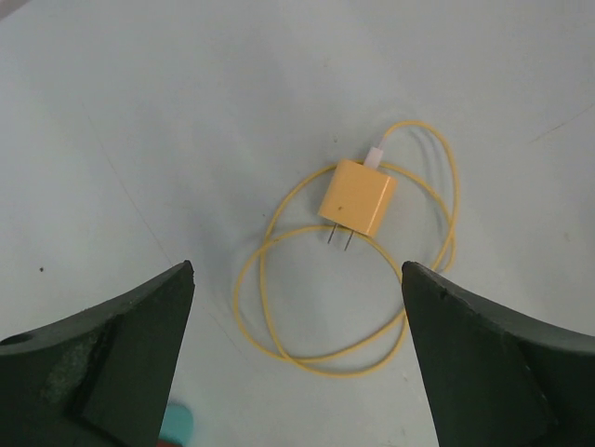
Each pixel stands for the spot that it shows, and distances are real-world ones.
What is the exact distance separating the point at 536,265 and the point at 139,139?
12.03 inches

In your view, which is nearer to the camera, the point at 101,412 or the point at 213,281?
the point at 101,412

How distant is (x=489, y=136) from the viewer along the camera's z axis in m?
0.254

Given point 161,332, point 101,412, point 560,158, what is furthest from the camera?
point 560,158

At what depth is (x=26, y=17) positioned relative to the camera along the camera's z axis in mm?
295

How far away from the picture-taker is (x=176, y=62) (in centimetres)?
28.0

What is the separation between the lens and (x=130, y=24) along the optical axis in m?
0.285

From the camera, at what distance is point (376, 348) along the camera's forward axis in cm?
25.9

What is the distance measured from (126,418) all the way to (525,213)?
0.861 ft

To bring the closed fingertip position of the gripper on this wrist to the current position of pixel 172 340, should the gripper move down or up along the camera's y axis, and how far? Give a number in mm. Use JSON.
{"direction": "down", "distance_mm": 22}

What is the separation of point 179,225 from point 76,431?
0.211 meters

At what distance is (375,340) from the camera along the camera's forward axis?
0.850 ft

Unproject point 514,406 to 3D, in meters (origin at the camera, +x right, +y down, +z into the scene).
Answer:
(0.042, 0.035, 0.070)

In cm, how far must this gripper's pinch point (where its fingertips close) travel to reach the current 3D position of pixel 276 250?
12.0

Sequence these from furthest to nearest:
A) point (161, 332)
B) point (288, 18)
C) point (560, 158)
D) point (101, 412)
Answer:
point (288, 18) > point (560, 158) > point (161, 332) > point (101, 412)

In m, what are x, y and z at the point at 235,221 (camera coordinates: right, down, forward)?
(-0.049, -0.004, 0.272)

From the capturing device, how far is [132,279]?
27.9 cm

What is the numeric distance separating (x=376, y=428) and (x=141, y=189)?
249mm

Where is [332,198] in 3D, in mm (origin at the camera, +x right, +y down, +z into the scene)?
(21, -18, 239)

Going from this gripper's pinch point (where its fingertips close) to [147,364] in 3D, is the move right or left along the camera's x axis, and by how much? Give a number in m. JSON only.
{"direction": "left", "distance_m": 0.043}

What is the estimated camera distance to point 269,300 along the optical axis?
26.8 centimetres

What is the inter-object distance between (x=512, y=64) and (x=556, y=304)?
0.556 ft

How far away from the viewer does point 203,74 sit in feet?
0.910

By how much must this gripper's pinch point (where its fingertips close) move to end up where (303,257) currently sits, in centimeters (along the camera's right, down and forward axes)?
(0.4, 0.5, 11.6)

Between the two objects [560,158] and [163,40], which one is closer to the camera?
[560,158]
